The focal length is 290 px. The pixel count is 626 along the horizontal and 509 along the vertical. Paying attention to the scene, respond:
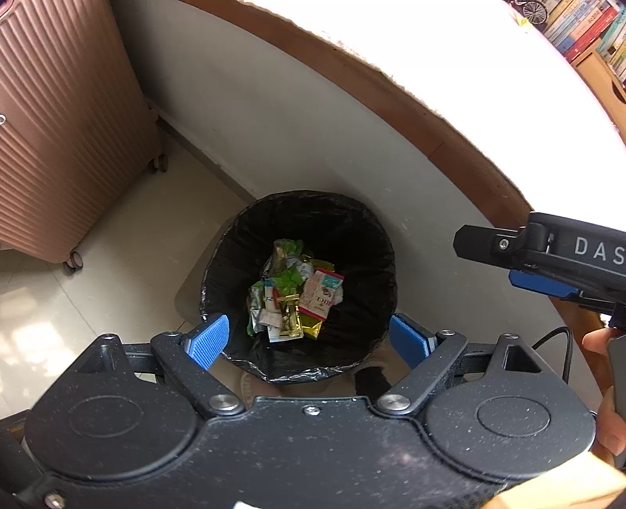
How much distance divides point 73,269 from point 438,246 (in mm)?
926

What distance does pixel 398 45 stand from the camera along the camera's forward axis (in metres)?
0.199

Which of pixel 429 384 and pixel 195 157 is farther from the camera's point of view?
pixel 195 157

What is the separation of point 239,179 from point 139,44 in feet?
1.428

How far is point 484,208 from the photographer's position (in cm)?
25.1

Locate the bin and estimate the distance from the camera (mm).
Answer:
(299, 352), 491 mm

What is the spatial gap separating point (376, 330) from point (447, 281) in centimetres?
14.4

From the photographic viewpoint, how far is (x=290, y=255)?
521mm

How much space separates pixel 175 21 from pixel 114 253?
636 millimetres

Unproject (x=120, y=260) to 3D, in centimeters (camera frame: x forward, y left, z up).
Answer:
(70.3, 54.1, -3.9)

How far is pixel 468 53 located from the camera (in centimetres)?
22.2

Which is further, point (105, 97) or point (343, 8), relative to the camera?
point (105, 97)

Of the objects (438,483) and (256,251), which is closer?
(438,483)

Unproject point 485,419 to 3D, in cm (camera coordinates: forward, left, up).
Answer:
(4.7, -3.8, -3.8)

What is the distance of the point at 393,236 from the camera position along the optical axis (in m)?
0.462

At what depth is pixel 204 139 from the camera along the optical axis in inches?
26.27

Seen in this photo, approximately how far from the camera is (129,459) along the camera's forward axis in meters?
0.035

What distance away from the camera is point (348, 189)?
0.448m
